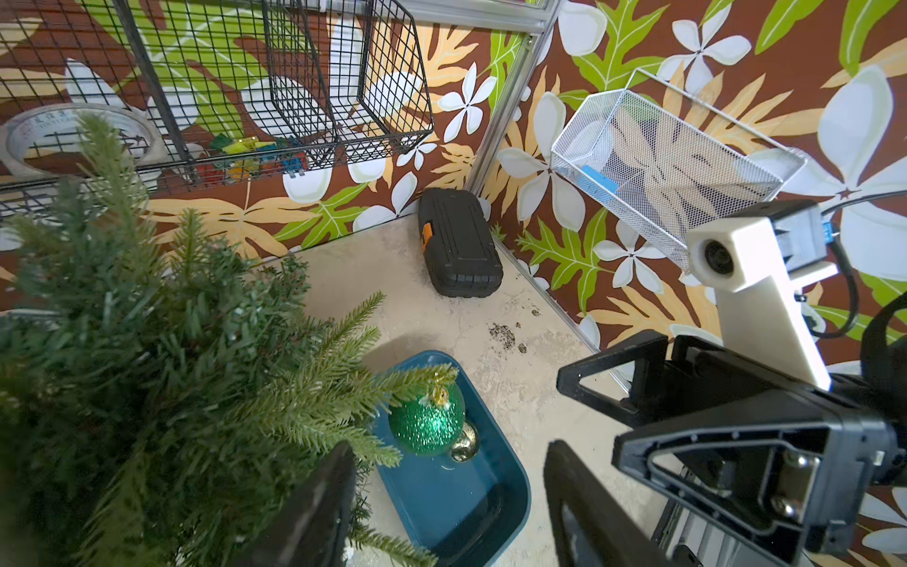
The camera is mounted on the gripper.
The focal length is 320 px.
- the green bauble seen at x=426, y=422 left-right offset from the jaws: left by 0.017 metres
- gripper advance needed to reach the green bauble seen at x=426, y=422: 0.088 metres
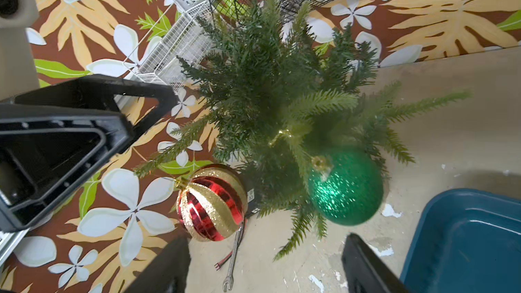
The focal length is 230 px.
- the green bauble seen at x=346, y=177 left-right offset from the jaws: right by 0.058 metres
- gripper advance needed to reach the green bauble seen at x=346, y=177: 0.069 metres
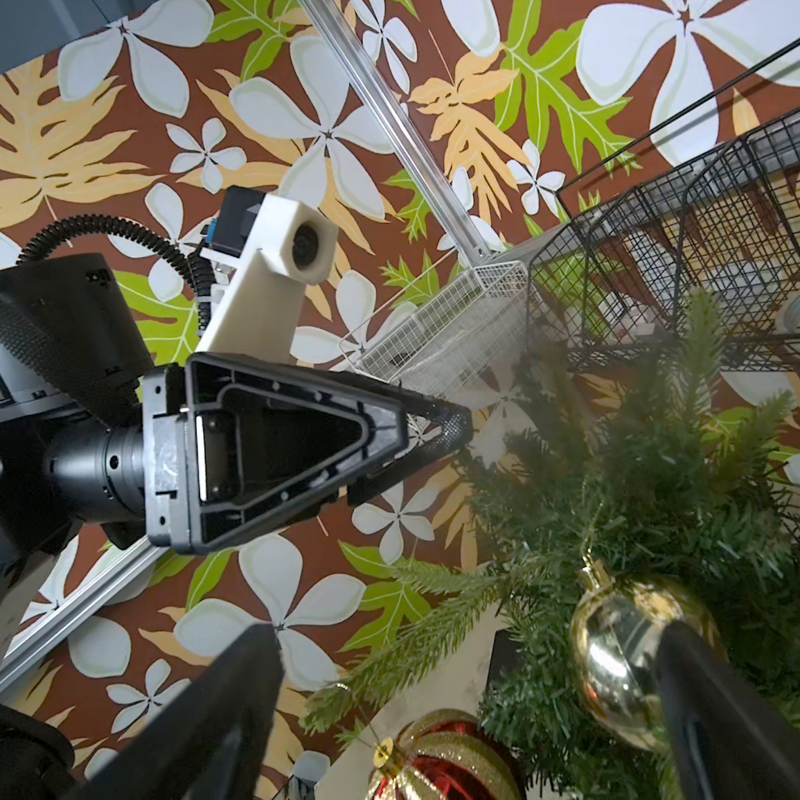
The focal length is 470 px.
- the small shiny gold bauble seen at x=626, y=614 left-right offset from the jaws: right by 0.058 metres
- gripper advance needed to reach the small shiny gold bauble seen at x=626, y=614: 0.055 metres
